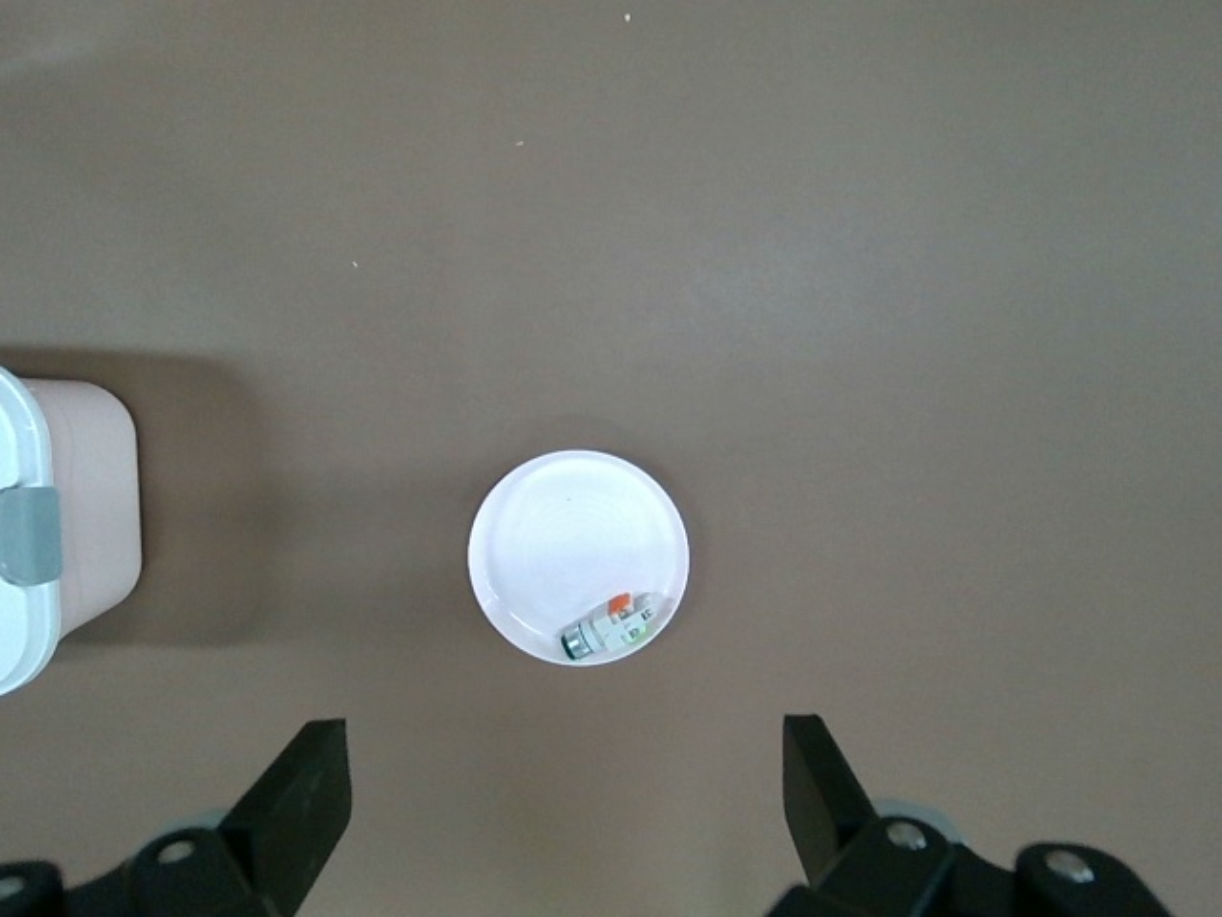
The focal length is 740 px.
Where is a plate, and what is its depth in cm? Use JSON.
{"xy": [575, 530], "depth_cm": 63.0}
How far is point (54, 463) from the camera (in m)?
0.507
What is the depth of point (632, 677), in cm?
64.8
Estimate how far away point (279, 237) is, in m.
0.609
